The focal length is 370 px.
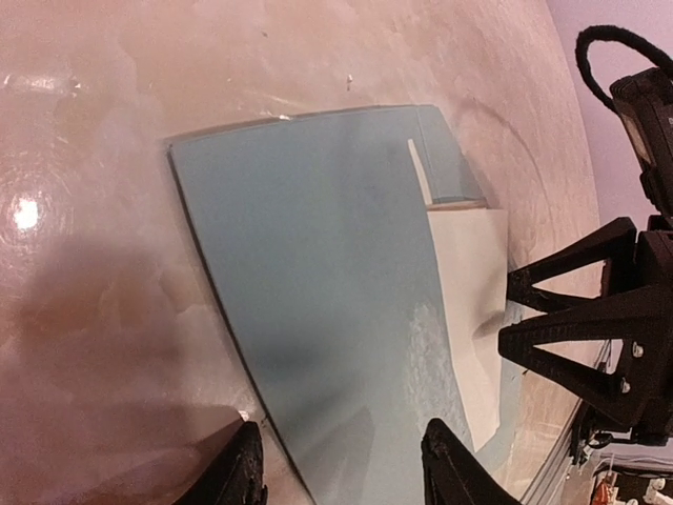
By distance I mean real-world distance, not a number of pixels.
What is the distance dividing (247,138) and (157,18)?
46 millimetres

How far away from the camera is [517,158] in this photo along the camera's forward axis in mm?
239

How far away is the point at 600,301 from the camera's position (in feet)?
0.40

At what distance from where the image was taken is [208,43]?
93 millimetres

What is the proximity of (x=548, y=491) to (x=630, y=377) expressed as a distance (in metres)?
0.30

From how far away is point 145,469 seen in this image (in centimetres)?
7.4

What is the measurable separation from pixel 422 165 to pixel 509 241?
0.10 meters

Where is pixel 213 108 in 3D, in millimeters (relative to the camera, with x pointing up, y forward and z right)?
(40, 94, -34)

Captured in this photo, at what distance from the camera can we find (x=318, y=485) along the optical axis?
10.9cm

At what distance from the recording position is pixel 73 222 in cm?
6.9

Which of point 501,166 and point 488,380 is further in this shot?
point 501,166

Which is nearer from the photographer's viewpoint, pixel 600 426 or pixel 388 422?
pixel 388 422

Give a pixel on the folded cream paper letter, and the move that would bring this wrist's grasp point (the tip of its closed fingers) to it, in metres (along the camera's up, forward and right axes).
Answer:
[468,305], offset (0.026, 0.076, 0.061)

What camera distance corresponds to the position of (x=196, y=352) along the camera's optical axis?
0.288 ft

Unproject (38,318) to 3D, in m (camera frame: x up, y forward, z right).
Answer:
(-0.014, 0.062, -0.066)

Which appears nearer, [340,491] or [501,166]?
[340,491]

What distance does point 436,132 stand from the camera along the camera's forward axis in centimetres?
16.7

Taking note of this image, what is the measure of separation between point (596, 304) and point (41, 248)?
0.592 feet
